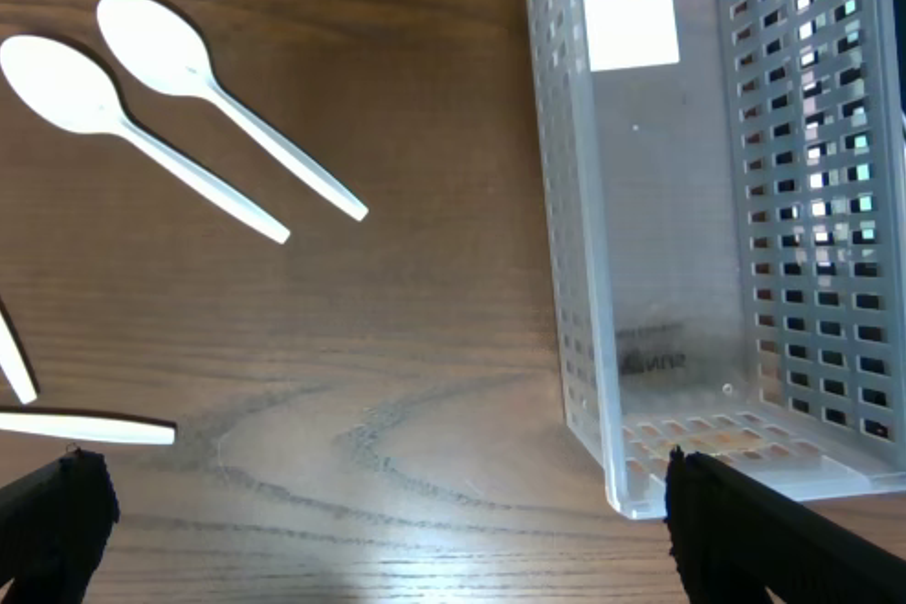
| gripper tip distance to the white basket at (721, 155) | 31 cm |
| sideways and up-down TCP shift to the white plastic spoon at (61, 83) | Left 17 cm, up 3 cm |
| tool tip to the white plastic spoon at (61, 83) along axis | 25 cm |
